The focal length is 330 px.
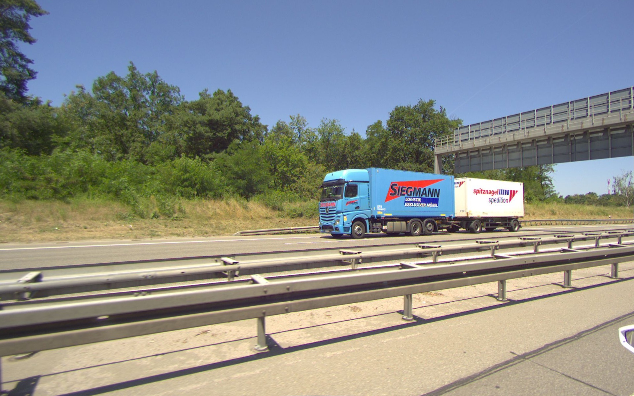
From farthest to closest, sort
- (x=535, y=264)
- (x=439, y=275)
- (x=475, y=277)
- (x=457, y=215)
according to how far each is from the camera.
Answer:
(x=457, y=215) > (x=535, y=264) > (x=475, y=277) > (x=439, y=275)

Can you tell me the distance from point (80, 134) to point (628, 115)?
145ft

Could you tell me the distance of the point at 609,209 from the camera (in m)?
60.4

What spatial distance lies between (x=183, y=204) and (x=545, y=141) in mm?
28871

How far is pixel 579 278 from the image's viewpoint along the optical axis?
6.69m

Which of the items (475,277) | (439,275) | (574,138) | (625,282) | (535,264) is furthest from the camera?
(574,138)

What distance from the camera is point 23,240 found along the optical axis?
19.1 feet

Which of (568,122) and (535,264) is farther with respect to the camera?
(568,122)

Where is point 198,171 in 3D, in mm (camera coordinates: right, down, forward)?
(-9536, -2174, 25682)

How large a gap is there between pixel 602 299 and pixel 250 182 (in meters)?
31.0

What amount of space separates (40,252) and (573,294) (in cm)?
939

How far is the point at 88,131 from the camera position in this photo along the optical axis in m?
33.0

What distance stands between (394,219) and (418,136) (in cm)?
2770

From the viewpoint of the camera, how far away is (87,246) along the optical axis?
639cm

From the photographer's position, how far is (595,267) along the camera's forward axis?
25.8 feet

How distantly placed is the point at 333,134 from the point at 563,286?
43.4 meters

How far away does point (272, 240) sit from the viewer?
615 inches

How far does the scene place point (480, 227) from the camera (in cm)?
2511

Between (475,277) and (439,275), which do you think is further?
(475,277)

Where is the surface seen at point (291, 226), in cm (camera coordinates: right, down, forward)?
(-204, 183, 2370)

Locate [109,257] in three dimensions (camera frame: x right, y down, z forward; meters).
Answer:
(-4.25, 1.11, 6.56)

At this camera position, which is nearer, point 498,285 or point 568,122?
point 498,285

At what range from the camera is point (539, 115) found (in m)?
25.6
